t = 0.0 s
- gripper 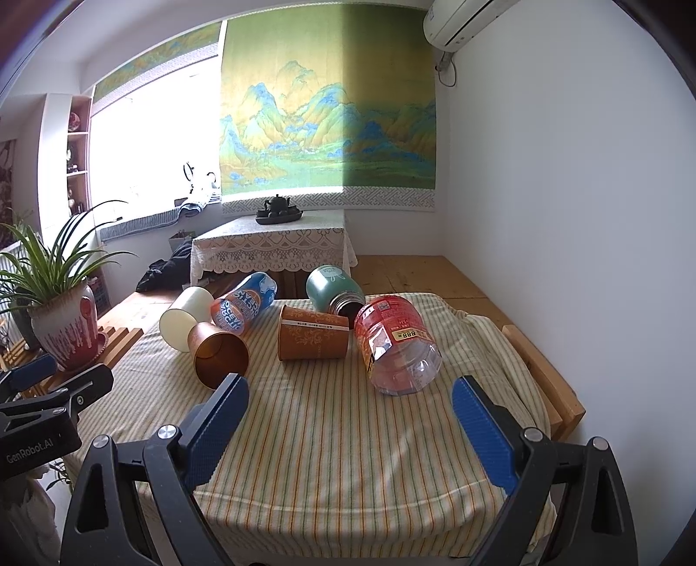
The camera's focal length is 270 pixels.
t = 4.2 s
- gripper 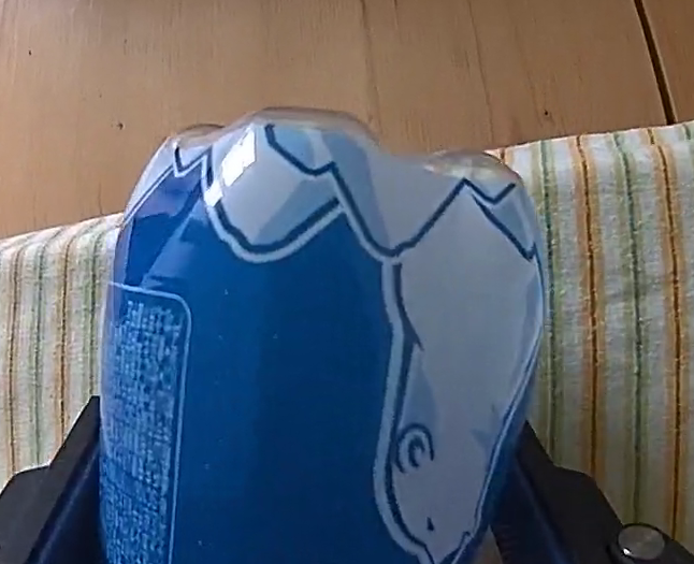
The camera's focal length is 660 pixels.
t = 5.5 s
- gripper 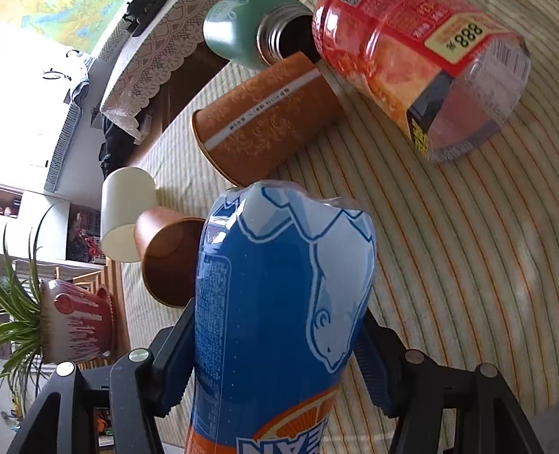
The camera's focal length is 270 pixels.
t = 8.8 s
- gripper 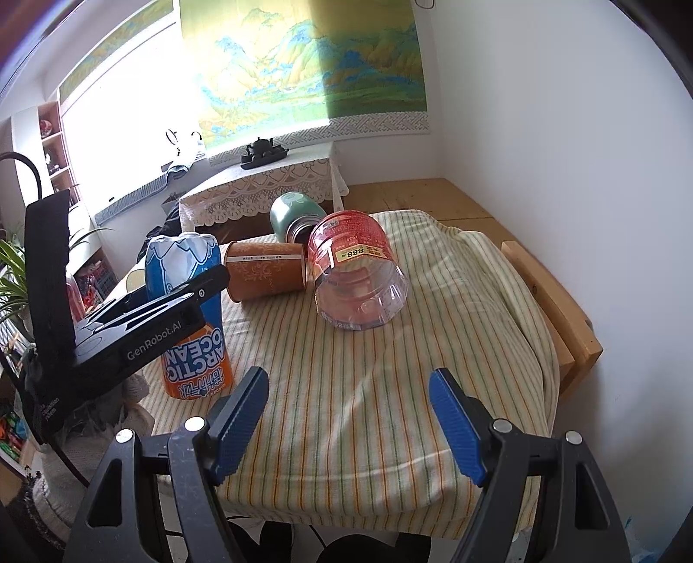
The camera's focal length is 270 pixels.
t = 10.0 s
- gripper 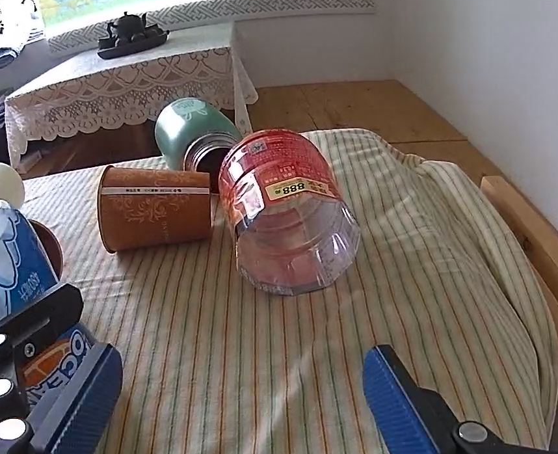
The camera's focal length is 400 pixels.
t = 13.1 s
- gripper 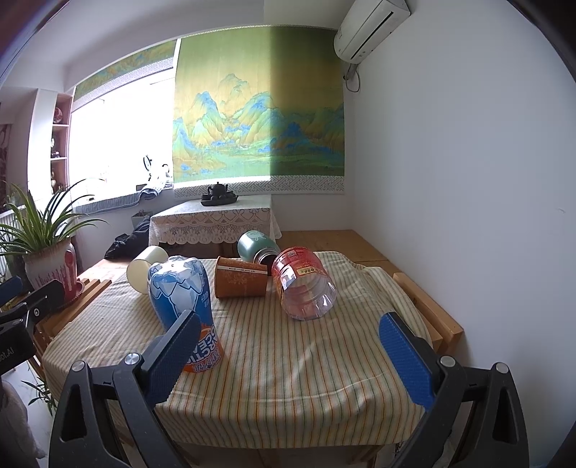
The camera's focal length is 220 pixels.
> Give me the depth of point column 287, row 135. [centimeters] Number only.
162.3
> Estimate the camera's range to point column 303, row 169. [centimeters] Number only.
173.2
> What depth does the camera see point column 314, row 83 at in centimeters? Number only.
146.0
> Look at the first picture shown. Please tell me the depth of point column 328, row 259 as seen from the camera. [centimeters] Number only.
112.0
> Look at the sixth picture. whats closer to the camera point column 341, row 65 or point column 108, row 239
point column 341, row 65
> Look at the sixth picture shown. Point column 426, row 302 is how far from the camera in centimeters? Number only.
37.0
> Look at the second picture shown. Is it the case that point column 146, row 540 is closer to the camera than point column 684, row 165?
yes
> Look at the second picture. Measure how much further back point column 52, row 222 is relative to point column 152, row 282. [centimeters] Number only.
45.8
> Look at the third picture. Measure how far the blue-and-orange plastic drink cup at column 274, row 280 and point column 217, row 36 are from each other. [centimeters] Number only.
23.1
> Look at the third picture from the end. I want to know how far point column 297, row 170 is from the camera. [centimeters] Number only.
93.7
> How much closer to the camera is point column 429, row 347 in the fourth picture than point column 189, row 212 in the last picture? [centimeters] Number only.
91.6
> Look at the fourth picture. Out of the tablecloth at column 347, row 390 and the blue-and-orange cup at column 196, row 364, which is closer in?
blue-and-orange cup
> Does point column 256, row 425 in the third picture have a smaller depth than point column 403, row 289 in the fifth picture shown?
yes
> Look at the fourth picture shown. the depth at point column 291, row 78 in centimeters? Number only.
116.1
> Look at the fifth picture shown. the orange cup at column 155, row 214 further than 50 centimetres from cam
no
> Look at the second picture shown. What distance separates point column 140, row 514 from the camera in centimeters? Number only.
7.5
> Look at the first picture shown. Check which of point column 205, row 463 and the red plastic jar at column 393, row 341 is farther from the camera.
red plastic jar at column 393, row 341
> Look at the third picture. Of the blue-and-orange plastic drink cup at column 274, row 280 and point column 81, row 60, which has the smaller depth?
blue-and-orange plastic drink cup at column 274, row 280
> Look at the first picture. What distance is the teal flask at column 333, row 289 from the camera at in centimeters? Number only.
39.3
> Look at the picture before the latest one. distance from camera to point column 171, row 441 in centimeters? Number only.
18.5
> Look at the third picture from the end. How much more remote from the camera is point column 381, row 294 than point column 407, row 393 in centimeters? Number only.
3.9
